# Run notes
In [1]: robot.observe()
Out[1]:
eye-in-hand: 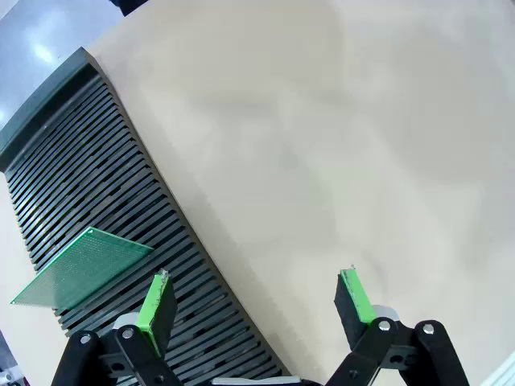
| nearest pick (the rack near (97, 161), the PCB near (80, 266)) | the PCB |
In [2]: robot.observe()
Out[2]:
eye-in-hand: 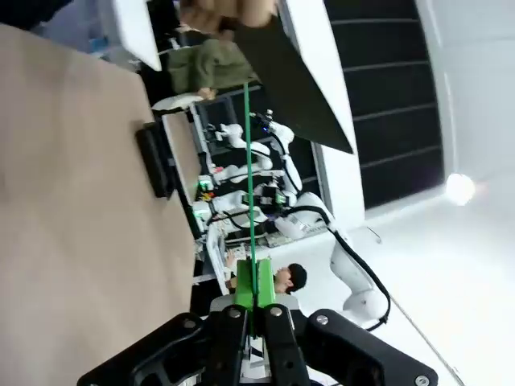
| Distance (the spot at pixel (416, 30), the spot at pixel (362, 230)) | 4.21 m |
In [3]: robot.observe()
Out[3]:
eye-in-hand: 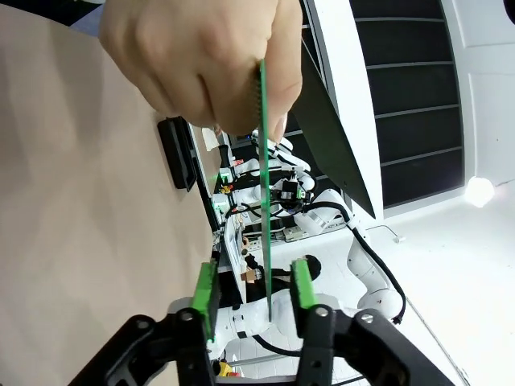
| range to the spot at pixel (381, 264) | 0.89 m |
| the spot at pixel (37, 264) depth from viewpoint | 0.19 m |
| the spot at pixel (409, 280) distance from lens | 3.54 m |
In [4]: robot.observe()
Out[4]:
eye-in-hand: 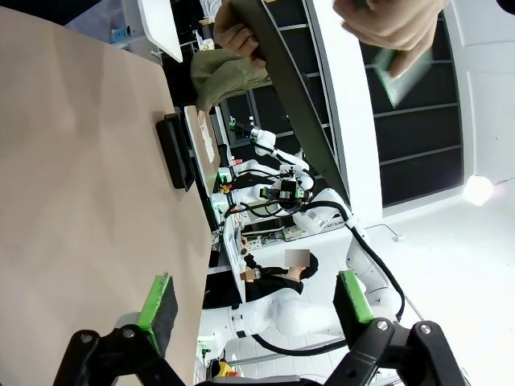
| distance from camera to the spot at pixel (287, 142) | 4.89 m |
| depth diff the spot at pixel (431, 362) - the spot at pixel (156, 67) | -0.65 m |
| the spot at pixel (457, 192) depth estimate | 5.23 m |
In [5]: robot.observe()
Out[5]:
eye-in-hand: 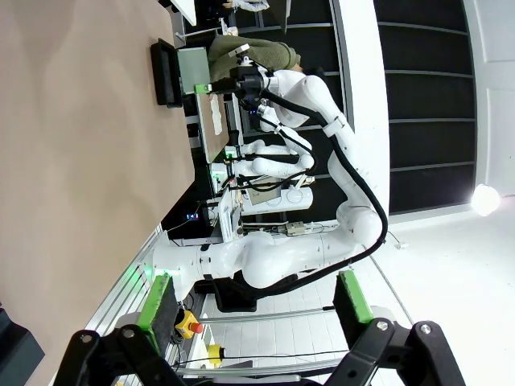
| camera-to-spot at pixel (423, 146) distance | 4.76 m |
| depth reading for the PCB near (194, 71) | 0.70 m |
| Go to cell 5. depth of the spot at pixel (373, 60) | 4.13 m |
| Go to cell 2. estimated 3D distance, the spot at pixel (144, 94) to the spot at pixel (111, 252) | 0.58 m |
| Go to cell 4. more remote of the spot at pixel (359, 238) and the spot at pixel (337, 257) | the spot at pixel (337, 257) |
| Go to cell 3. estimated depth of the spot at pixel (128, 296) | 0.33 m |
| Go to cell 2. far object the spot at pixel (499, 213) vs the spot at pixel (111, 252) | the spot at pixel (499, 213) |
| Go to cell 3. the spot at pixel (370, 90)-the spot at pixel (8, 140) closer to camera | the spot at pixel (8, 140) |
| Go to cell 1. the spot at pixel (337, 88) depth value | 0.25 m |
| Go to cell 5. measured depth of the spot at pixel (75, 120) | 0.35 m |
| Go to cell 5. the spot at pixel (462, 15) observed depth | 3.92 m |
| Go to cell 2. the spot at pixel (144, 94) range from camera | 0.79 m |
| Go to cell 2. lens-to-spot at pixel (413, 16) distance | 4.46 m |
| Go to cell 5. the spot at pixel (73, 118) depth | 0.34 m |
